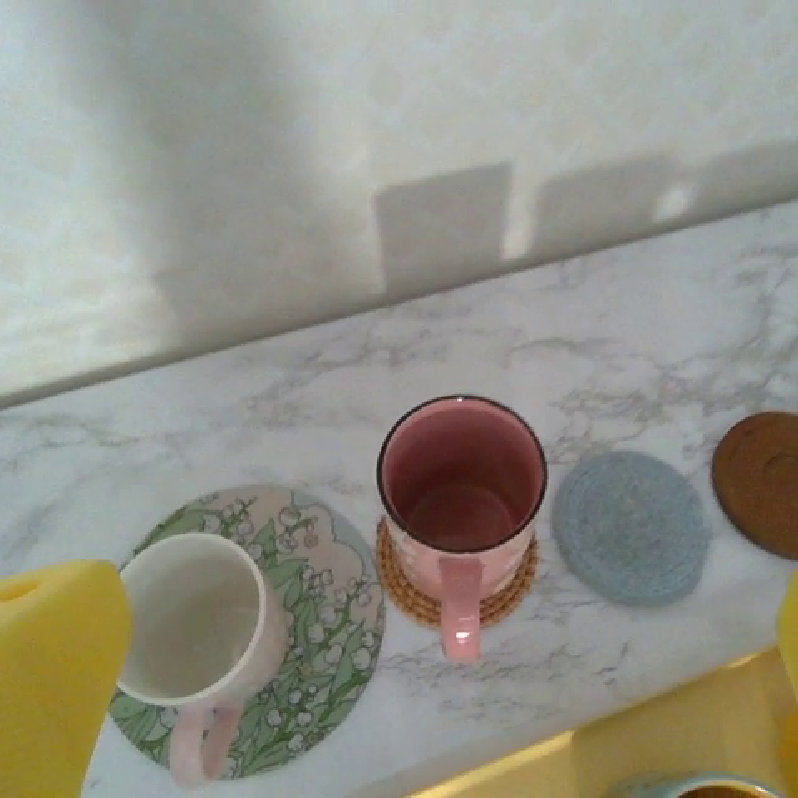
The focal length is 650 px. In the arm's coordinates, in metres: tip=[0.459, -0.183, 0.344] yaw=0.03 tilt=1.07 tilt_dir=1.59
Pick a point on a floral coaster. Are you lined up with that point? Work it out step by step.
Floral coaster: at (325, 557)
Spot straight below the gripper: (449, 744)
Offset right in the image ≈ -0.084 m
Offset up in the image ≈ 0.110 m
Image right, in the arm's axes = (cos(yaw), sin(yaw)) = (cos(0.03), sin(0.03)) = (1.000, 0.030)
Image up, in the arm's axes = (-sin(yaw), cos(yaw)) = (-0.030, 1.000)
Move = offset right × image right + offset up × image up = -0.084 × (1.000, 0.030) + 0.110 × (-0.030, 1.000) = (-0.087, 0.107) m
Target = tip + move = (0.459, -0.183) + (-0.087, 0.107) = (0.372, -0.076) m
Length of the move = √((-0.087)² + 0.107²) = 0.138 m
Lined up (within 0.02 m)? 0.138 ≥ 0.02, so no
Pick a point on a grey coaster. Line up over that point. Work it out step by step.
Grey coaster: at (632, 524)
Spot straight below the gripper: (449, 744)
Offset right in the image ≈ 0.122 m
Offset up in the image ≈ 0.132 m
Image right, in the arm's axes = (cos(yaw), sin(yaw)) = (cos(0.03), sin(0.03)) = (1.000, 0.030)
Image up, in the arm's axes = (-sin(yaw), cos(yaw)) = (-0.030, 1.000)
Move = offset right × image right + offset up × image up = 0.122 × (1.000, 0.030) + 0.132 × (-0.030, 1.000) = (0.118, 0.136) m
Target = tip + move = (0.459, -0.183) + (0.118, 0.136) = (0.577, -0.047) m
Length of the move = √(0.118² + 0.136²) = 0.180 m
Lined up before moving (within 0.02 m)? 0.180 ≥ 0.02, so no
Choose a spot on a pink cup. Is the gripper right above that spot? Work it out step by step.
Pink cup: at (461, 489)
Spot straight below the gripper: (449, 744)
Offset right in the image ≈ 0.007 m
Offset up in the image ≈ 0.153 m
Image right, in the arm's axes = (cos(yaw), sin(yaw)) = (cos(0.03), sin(0.03)) = (1.000, 0.030)
Image up, in the arm's axes = (-sin(yaw), cos(yaw)) = (-0.030, 1.000)
Move = offset right × image right + offset up × image up = 0.007 × (1.000, 0.030) + 0.153 × (-0.030, 1.000) = (0.002, 0.153) m
Target = tip + move = (0.459, -0.183) + (0.002, 0.153) = (0.461, -0.030) m
Length of the move = √(0.002² + 0.153²) = 0.153 m
Lined up (within 0.02 m)? 0.153 ≥ 0.02, so no
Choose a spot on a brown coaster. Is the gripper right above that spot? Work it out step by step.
Brown coaster: at (793, 482)
Spot straight below the gripper: (449, 744)
Offset right in the image ≈ 0.239 m
Offset up in the image ≈ 0.163 m
Image right, in the arm's axes = (cos(yaw), sin(yaw)) = (cos(0.03), sin(0.03)) = (1.000, 0.030)
Image up, in the arm's axes = (-sin(yaw), cos(yaw)) = (-0.030, 1.000)
Move = offset right × image right + offset up × image up = 0.239 × (1.000, 0.030) + 0.163 × (-0.030, 1.000) = (0.234, 0.170) m
Target = tip + move = (0.459, -0.183) + (0.234, 0.170) = (0.693, -0.013) m
Length of the move = √(0.234² + 0.170²) = 0.289 m
Lined up (within 0.02 m)? 0.289 ≥ 0.02, so no
